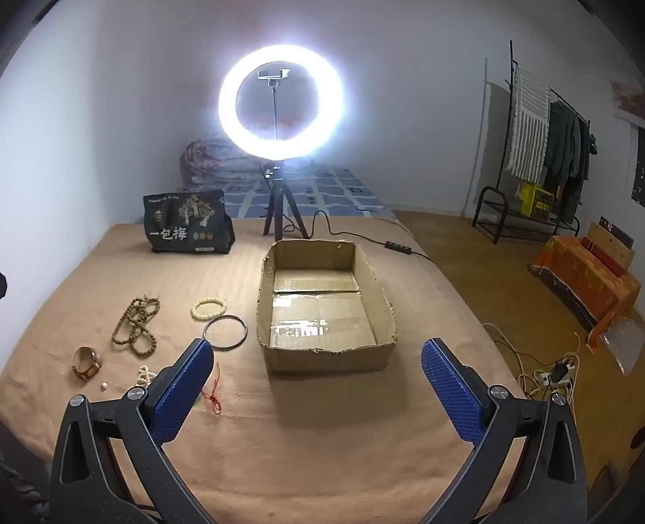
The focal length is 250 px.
[request] Work out how far the black snack bag @ (x=188, y=228) is from the camera's viewpoint. In centimetres, please.
[reply] 52.7
[request] Which is closer to the camera if you compare the surface at (x=411, y=119) and the tripod @ (x=278, y=183)?
[reply] tripod @ (x=278, y=183)
[request] Estimate the camera's range to the surface at (x=155, y=312). In centimetres, please.
[reply] 36.6
[request] In this picture, how far from the camera is the empty cardboard box @ (x=327, y=306)? In centimetres, please.
[reply] 40.8
[request] Report the depth value at the surface at (x=294, y=380). In centimetres, please.
[reply] 29.3
[request] What's the distance between the surface at (x=489, y=87) and the tripod @ (x=278, y=183)? In centimetres, please.
[reply] 221.5
